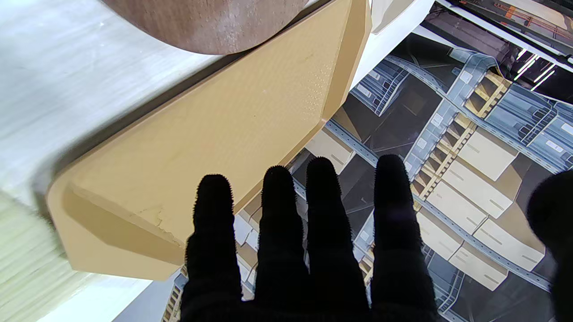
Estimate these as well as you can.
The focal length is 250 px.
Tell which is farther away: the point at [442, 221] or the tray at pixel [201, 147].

The point at [442, 221]

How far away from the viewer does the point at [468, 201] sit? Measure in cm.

64.0 centimeters

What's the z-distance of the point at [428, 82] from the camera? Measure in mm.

762 millimeters

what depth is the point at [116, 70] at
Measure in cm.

13.5 centimeters

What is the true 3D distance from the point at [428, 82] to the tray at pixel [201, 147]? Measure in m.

0.770 meters

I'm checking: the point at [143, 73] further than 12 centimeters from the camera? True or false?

True

